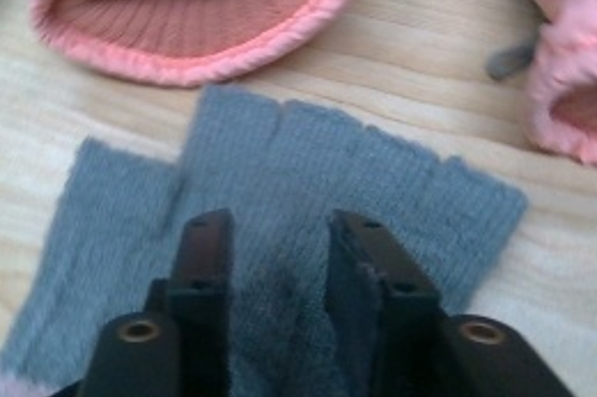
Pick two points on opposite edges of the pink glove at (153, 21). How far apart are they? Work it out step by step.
Real size ≈ 8.5 cm
Edge pixels: (35, 21), (327, 21)
Size in pixels = 327 - 35 = 292 px
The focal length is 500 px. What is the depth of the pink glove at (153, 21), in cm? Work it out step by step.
Depth = focal length * real size / size in pixels = 500 * 8.5 / 292 = 14.6 cm
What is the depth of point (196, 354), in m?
0.076
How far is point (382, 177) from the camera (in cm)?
12.9
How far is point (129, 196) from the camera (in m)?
0.143
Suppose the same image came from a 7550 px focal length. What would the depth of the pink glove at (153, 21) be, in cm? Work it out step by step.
Depth = focal length * real size / size in pixels = 7550 * 8.5 / 292 = 219.8 cm
